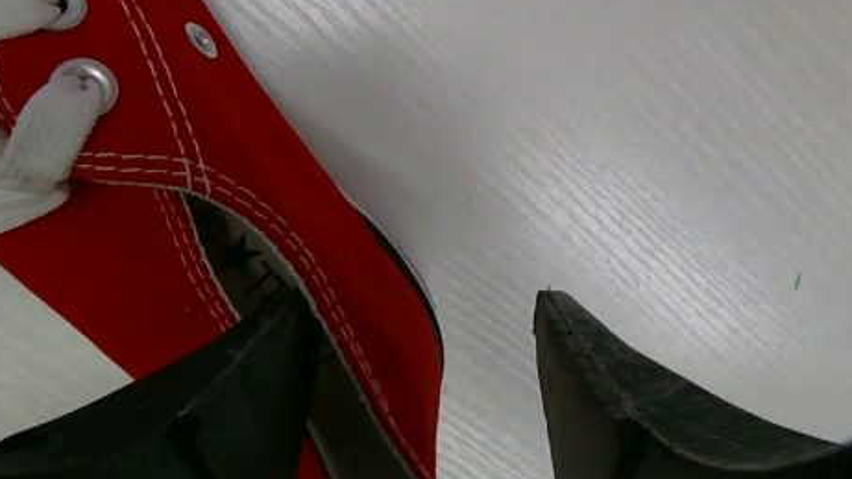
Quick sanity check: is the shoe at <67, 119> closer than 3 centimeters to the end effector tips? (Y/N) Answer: N
